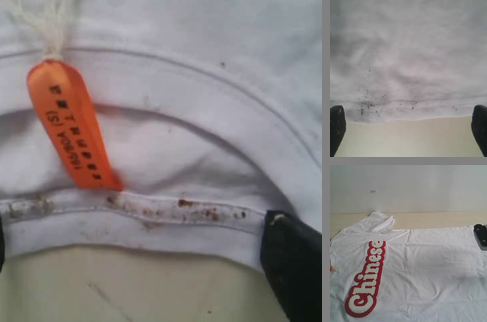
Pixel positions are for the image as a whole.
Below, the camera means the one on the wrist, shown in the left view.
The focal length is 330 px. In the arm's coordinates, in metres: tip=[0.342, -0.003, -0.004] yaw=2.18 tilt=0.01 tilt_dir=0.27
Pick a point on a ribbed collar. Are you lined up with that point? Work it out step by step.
Ribbed collar: at (147, 218)
Where the gripper would land: (136, 218)
Offset right in the image ≈ 0.005 m
Offset up in the image ≈ 0.000 m
Image right, in the arm's axes = (cos(yaw), sin(yaw)) = (cos(2.18), sin(2.18)) = (-0.572, 0.820)
Image up, in the arm's axes = (-sin(yaw), cos(yaw)) = (-0.820, -0.572)
Move = offset right × image right + offset up × image up = 0.005 × (-0.572, 0.820) + 0.000 × (-0.820, -0.572) = (-0.003, 0.004) m
Goal = tip + move = (0.342, -0.003) + (-0.003, 0.004) = (0.339, 0.001) m
Length of the move = √((-0.003)² + 0.004²) = 0.005 m
Lined up (within 0.02 m)? 0.005 < 0.02, so yes
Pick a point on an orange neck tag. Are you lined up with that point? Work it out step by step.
Orange neck tag: at (72, 127)
Where the gripper would land: (136, 218)
Offset right in the image ≈ -0.021 m
Offset up in the image ≈ 0.040 m
Image right, in the arm's axes = (cos(yaw), sin(yaw)) = (cos(2.18), sin(2.18)) = (-0.572, 0.820)
Image up, in the arm's axes = (-sin(yaw), cos(yaw)) = (-0.820, -0.572)
Move = offset right × image right + offset up × image up = -0.021 × (-0.572, 0.820) + 0.040 × (-0.820, -0.572) = (-0.021, -0.040) m
Goal = tip + move = (0.342, -0.003) + (-0.021, -0.040) = (0.321, -0.043) m
Length of the move = √((-0.021)² + (-0.040)²) = 0.045 m
Lined up (within 0.02 m)? 0.045 ≥ 0.02, so no
